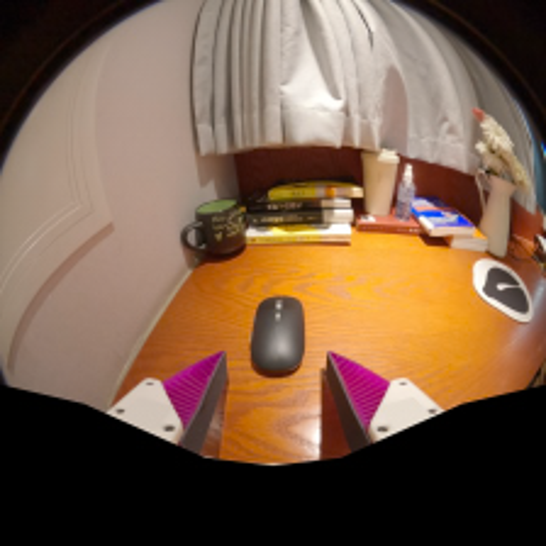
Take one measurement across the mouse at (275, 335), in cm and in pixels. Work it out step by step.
Physical size: about 5.5 cm
Endpoints: (252, 335), (303, 335)
Size in pixels = 303 - 252 = 51 px
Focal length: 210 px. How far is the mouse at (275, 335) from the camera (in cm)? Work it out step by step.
Distance from the camera = focal length * physical size / size in pixels = 210 * 5.5 / 51 = 22.6 cm
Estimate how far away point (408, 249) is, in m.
0.369
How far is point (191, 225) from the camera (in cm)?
35.1
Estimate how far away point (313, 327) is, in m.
0.252
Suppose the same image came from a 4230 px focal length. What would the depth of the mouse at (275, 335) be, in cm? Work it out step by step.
Distance from the camera = focal length * physical size / size in pixels = 4230 * 5.5 / 51 = 456.2 cm
